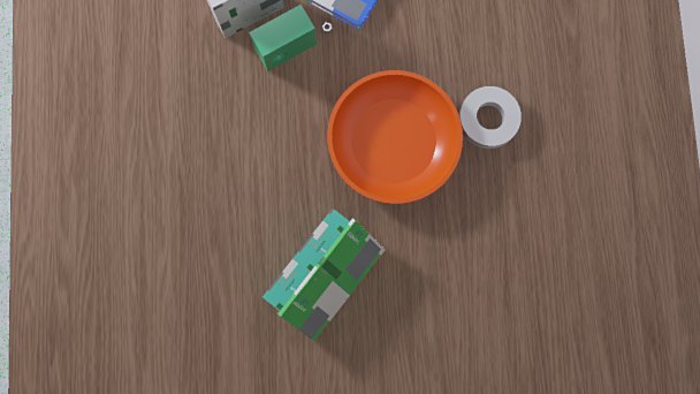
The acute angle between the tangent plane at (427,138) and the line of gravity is 90 deg.
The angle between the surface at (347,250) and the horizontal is 55 deg.
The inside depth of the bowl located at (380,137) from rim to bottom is 1 inch.
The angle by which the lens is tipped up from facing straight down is 7 deg.
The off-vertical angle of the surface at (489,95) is 90 deg.
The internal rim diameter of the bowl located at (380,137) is 5 inches.
